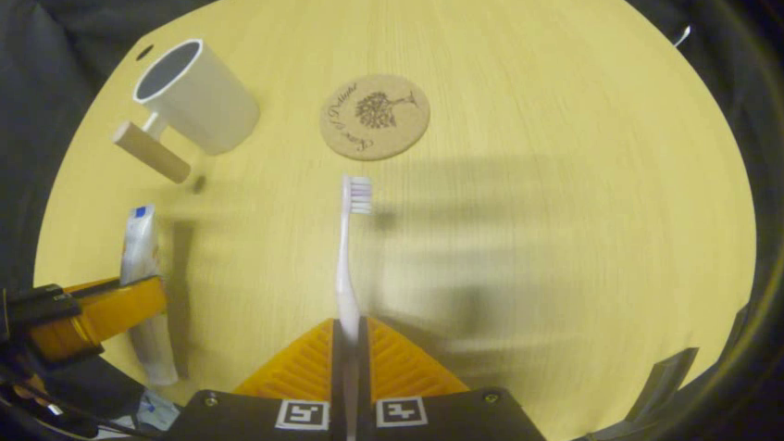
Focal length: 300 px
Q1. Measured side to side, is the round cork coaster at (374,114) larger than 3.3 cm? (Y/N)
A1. Y

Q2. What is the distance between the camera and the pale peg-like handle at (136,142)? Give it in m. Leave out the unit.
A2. 0.148

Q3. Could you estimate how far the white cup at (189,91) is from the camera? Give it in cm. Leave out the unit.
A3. 16.1

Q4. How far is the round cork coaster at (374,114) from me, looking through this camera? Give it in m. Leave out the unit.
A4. 0.197

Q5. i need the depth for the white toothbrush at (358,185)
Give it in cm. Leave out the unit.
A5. 14.8

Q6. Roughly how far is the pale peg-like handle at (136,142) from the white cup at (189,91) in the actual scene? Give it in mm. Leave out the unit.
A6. 50

